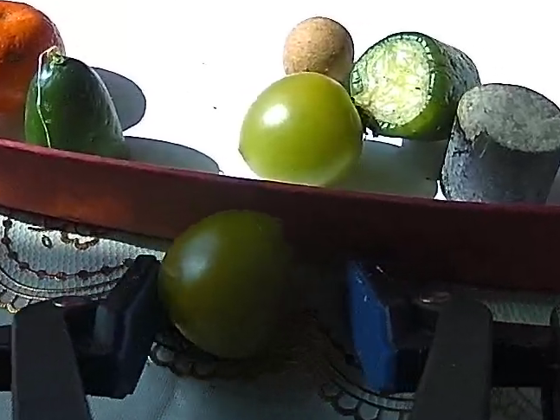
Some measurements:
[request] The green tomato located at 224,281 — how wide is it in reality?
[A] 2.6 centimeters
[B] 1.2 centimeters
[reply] [A] 2.6 centimeters
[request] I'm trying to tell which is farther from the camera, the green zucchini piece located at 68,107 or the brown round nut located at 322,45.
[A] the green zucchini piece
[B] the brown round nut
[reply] [B] the brown round nut
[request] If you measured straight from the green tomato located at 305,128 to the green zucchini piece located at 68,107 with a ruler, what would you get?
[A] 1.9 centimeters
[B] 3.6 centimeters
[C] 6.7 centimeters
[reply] [C] 6.7 centimeters
